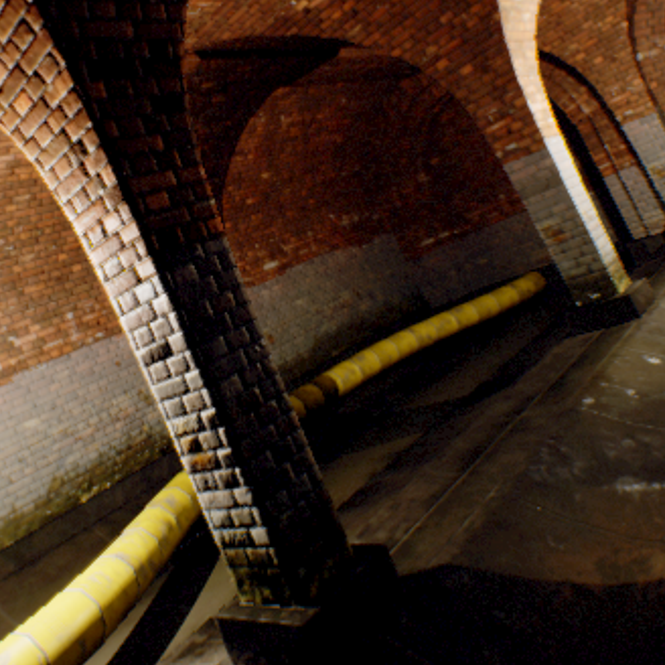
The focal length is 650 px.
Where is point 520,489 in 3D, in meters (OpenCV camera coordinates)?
(1.00, 0.84, 4.04)

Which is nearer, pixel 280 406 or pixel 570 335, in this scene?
pixel 280 406

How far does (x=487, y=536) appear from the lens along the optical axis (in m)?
3.66

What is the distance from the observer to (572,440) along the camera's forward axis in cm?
454

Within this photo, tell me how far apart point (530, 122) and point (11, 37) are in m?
5.29

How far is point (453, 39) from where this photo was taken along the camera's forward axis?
6.47 metres

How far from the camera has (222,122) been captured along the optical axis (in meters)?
8.94

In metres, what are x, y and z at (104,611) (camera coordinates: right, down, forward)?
(-1.53, 1.82, 4.39)

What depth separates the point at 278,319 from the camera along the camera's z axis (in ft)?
34.4

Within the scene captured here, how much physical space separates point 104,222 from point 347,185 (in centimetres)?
998

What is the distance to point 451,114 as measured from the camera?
12.7 m

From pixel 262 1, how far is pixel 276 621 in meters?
5.53

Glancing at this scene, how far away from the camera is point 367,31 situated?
657 cm

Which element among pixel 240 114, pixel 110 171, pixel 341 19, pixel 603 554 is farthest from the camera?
pixel 240 114

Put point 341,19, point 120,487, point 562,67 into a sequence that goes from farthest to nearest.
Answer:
point 562,67
point 120,487
point 341,19

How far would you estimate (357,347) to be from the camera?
11580 millimetres

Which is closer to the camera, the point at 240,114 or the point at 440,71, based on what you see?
the point at 440,71

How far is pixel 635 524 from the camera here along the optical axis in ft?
12.4

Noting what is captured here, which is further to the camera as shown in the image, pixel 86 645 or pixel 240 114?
pixel 240 114

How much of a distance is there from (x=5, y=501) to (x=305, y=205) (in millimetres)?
6941

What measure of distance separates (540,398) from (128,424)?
4.92m

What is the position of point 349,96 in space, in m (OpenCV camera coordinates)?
(0.28, -4.18, 11.16)

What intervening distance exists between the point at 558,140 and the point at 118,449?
6.04 m
